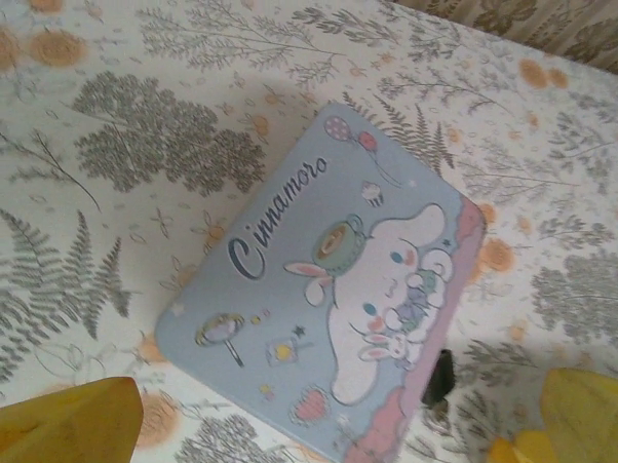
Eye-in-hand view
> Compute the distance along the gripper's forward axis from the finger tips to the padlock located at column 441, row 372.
Estimated 14.3 centimetres.
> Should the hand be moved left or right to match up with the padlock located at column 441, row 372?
From what I can see, right.
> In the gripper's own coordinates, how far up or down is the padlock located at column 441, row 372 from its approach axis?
Move the gripper 12.8 centimetres down.
